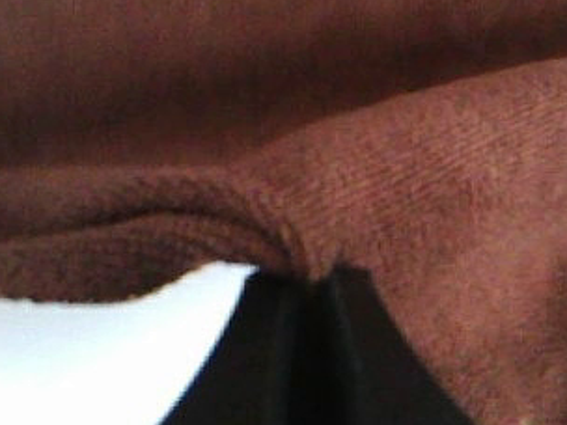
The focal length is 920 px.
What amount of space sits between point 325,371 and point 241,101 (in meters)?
0.11

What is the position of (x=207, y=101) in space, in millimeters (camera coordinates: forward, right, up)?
(202, -17, 24)

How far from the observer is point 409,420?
0.09 meters

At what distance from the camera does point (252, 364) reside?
94mm

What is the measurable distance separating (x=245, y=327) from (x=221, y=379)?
0.035 feet

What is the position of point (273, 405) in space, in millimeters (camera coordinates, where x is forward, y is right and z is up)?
(87, -1, -17)

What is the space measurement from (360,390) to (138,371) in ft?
0.40

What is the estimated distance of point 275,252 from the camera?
0.12 m

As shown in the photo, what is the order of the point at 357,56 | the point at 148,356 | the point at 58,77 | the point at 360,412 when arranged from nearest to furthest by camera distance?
the point at 360,412, the point at 58,77, the point at 148,356, the point at 357,56

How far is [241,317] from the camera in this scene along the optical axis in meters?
0.10

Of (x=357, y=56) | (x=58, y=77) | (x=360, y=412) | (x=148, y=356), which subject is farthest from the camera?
(x=357, y=56)

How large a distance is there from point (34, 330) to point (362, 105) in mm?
96

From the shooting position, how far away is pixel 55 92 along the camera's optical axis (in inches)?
7.09

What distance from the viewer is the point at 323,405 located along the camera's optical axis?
0.10 meters

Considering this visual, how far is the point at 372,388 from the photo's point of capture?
0.294 ft

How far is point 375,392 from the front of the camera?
8.9cm

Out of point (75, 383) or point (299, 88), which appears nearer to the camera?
point (75, 383)

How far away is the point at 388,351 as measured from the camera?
97mm

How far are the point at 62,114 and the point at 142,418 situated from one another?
69mm

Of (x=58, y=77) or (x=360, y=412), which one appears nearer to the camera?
(x=360, y=412)

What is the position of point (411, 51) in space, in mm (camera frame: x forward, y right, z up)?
(239, 34, 42)

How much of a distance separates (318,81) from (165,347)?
2.80 inches

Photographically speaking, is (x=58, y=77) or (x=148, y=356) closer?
(x=58, y=77)
